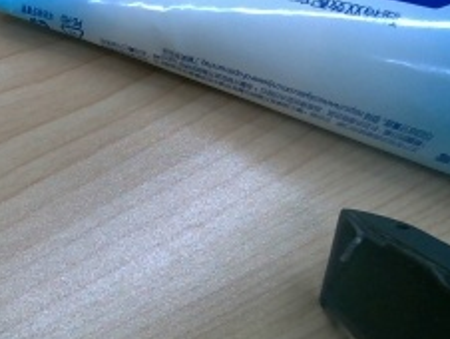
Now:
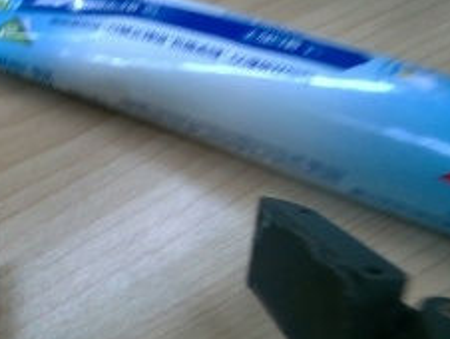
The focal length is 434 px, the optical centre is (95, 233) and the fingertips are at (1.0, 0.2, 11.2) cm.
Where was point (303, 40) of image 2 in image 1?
out of view
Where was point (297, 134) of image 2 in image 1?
[375, 88]
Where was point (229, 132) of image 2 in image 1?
[289, 88]
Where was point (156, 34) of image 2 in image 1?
out of view
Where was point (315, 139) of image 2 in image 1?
[397, 94]
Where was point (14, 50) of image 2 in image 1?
out of view
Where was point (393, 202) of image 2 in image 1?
out of view
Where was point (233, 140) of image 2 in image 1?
[293, 98]
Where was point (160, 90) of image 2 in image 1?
[209, 39]
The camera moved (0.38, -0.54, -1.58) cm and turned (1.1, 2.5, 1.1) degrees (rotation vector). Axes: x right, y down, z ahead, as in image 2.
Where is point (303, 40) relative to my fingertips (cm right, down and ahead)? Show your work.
In image 1: out of view, so can't triangulate
Depth by eye: about 11.9 cm
Right of the camera = (x - centre x) * depth / focal length = (303 - 95) * 11.9 / 434 = 5.7 cm
Down from the camera = (y - centre y) * depth / focal length = (40 - 233) * 11.9 / 434 = -5.3 cm
Offset = (right, down, depth) - fingertips = (5.7, -5.3, 11.9) - (1.0, 0.2, 11.2) = (4.7, -5.5, 0.7) cm
Between the fingers? no
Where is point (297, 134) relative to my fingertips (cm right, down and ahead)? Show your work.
In image 1: (375, 88)
Lens distortion: small
With the camera's turn undone = (375, 88) rotated by (-1.1, -2.5, -1.1) degrees = (345, 96)
Disparity in x = 345 - 297 = 48 px
Pixels from centre = 345 - 95 = 250 px
Depth = (focal length * move right - pixels from centre * move ahead) / disparity = (434 * 0.38 - 250 * (-1.58)) / 48 = (164.92 - (-395)) / 48 = 559.92 / 48 = 11.7 cm
Right of the camera = (x - centre x) * depth / focal length = (297 - 95) * 11.7 / 434 = 5.4 cm
Down from the camera = (y - centre y) * depth / focal length = (134 - 233) * 11.7 / 434 = -2.7 cm
Offset = (right, down, depth) - fingertips = (5.4, -2.7, 11.7) - (1.0, 0.2, 11.2) = (4.4, -2.9, 0.5) cm
Between the fingers? no
